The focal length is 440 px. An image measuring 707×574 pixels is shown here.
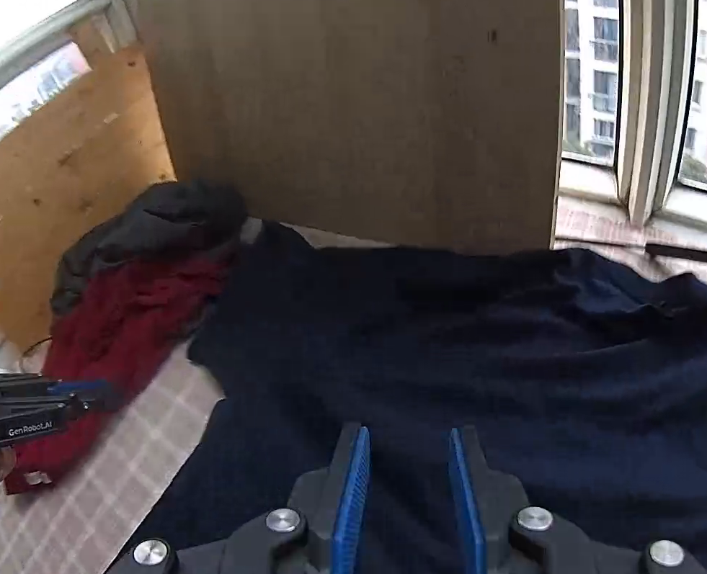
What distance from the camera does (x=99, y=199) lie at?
57.9 cm

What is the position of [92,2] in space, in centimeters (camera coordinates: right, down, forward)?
(-41.1, -43.6, 48.5)

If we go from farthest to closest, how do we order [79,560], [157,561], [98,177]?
[98,177] → [79,560] → [157,561]

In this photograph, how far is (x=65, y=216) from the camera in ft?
1.770

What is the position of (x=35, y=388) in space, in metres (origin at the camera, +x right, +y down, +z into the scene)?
(-0.192, 0.055, 0.210)

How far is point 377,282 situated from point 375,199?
90 mm

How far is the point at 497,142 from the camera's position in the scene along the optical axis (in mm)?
321

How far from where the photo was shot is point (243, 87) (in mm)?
445

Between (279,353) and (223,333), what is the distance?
2.72 inches

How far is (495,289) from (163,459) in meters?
0.311

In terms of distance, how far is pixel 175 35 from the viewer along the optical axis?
1.493 ft

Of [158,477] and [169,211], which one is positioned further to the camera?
[169,211]

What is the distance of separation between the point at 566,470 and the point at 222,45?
50.8 cm

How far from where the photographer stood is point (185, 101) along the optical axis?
1.684 ft

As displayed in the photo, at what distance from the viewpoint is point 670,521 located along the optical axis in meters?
0.185

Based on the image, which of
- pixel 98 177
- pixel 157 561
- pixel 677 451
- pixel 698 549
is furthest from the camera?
pixel 98 177

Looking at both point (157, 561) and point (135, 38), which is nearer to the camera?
point (157, 561)

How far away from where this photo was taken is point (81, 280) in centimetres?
45.6

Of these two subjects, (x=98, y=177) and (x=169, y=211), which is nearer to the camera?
(x=169, y=211)

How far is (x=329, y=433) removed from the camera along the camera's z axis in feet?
1.008

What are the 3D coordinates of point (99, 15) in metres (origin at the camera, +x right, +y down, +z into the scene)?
(-0.400, -0.418, 0.503)

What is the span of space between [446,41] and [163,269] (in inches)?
13.59

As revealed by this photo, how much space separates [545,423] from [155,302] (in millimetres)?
369
